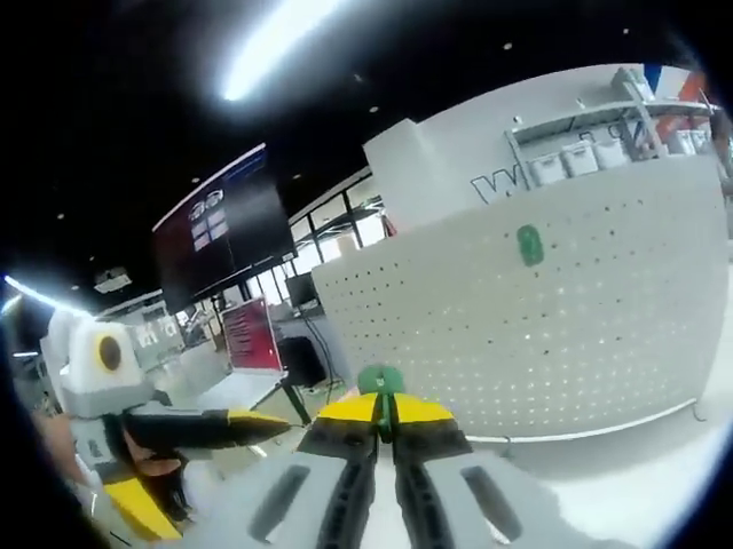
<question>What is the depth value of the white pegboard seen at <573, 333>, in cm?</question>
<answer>21.9</answer>
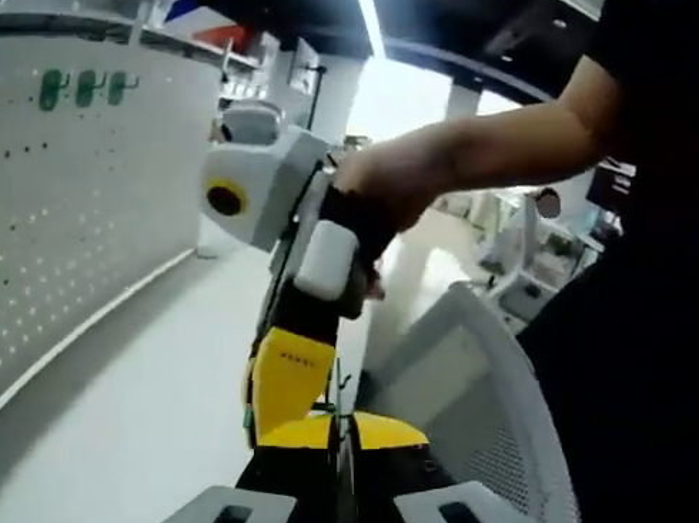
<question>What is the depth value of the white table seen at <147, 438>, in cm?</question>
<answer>21.2</answer>
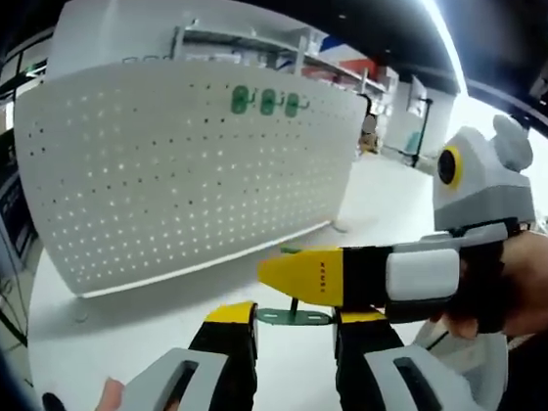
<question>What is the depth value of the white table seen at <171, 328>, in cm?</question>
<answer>26.6</answer>
